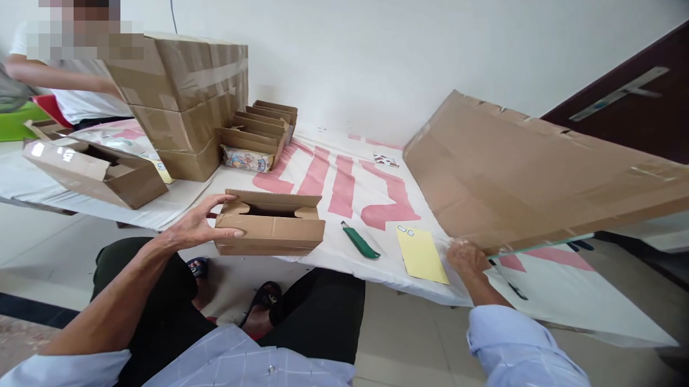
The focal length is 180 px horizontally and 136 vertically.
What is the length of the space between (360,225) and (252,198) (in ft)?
1.238

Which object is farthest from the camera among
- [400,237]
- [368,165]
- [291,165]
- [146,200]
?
[368,165]

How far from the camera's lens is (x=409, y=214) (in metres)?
0.734

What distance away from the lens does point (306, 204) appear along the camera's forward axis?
1.265ft

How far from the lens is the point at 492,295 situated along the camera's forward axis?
439 mm

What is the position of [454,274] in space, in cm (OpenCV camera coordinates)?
(29.5, 30.0, 58.4)

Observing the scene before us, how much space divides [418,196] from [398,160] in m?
0.345

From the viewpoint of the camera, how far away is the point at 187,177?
460 millimetres

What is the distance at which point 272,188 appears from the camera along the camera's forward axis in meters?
0.586

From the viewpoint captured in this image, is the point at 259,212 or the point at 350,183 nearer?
the point at 259,212

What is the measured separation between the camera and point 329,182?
0.725 metres

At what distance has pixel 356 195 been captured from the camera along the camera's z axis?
0.717m

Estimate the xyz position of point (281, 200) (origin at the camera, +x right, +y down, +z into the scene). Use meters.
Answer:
(-0.136, 0.020, 0.360)

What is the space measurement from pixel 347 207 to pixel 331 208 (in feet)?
0.184

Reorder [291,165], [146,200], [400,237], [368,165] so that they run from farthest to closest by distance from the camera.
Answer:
[368,165] > [291,165] > [400,237] > [146,200]

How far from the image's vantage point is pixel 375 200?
0.726m

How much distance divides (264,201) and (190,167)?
1.048 feet

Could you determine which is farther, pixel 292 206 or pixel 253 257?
pixel 253 257

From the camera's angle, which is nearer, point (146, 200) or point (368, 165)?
point (146, 200)

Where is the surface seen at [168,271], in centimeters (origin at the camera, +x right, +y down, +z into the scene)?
(-40.6, 24.6, 32.0)

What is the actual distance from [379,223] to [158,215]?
666 mm

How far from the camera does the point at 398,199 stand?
2.582ft

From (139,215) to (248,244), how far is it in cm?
35.3
